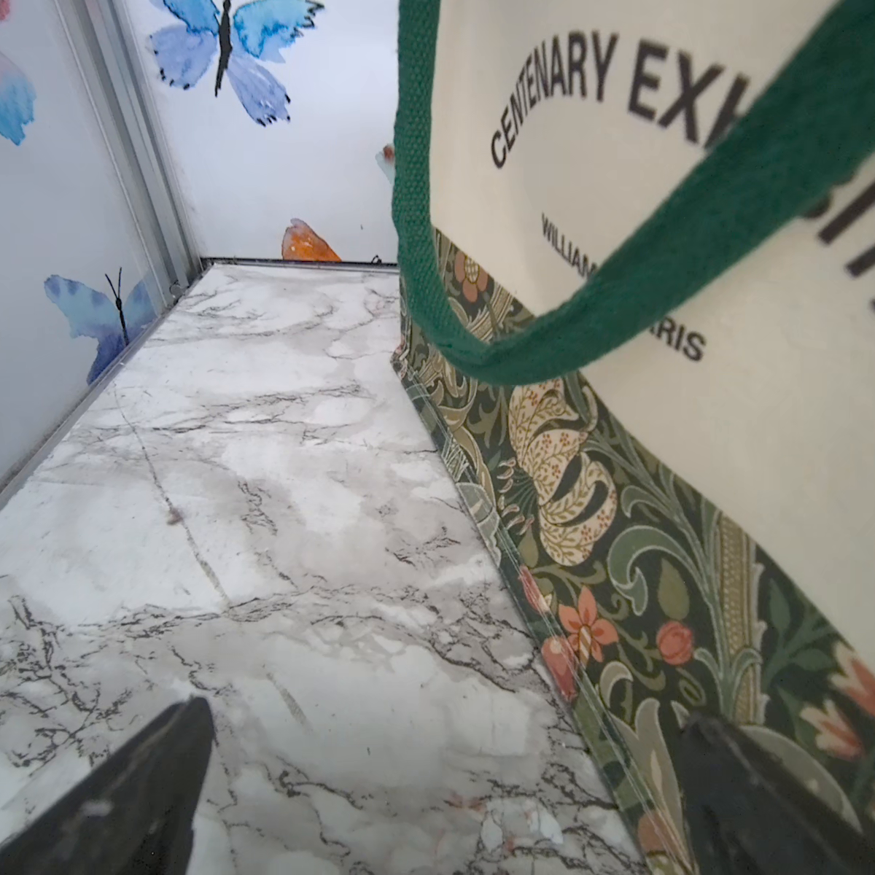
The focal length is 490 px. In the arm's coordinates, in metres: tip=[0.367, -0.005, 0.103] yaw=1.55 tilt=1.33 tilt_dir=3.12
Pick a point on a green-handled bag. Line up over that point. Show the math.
Green-handled bag: at (791, 378)
Where the gripper would land: (430, 853)
Offset right in the image ≈ 0.063 m
Offset up in the image ≈ 0.036 m
Image right, in the arm's axes = (cos(yaw), sin(yaw)) = (cos(1.55), sin(1.55)) = (0.021, 1.000)
Image up, in the arm's axes = (-sin(yaw), cos(yaw)) = (-1.000, 0.021)
Move = offset right × image right + offset up × image up = 0.063 × (0.021, 1.000) + 0.036 × (-1.000, 0.021) = (-0.035, 0.064) m
Target = tip + move = (0.367, -0.005) + (-0.035, 0.064) = (0.332, 0.059) m
Distance to move = √((-0.035)² + 0.064²) = 0.073 m
Already lined up (within 0.02 m)? 0.073 ≥ 0.02, so no
